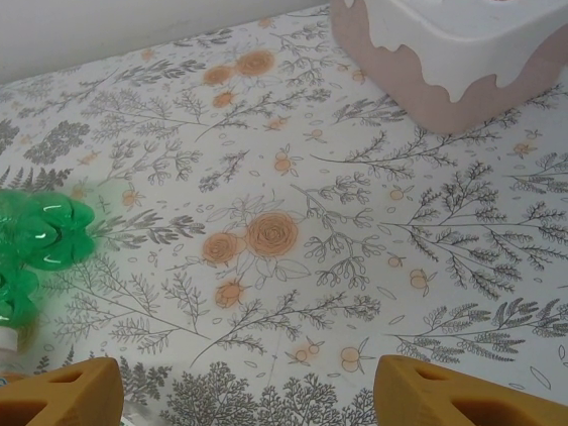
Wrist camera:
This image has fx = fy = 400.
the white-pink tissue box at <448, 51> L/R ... right
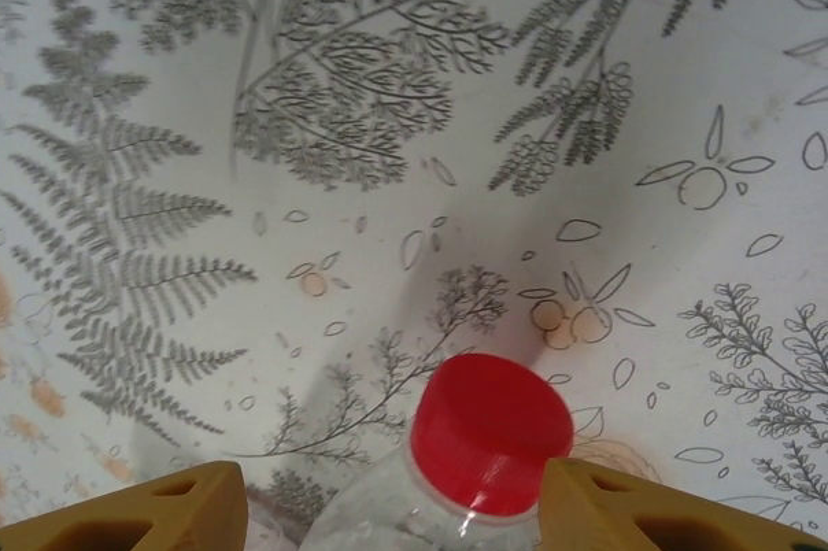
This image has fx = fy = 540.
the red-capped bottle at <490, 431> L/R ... right
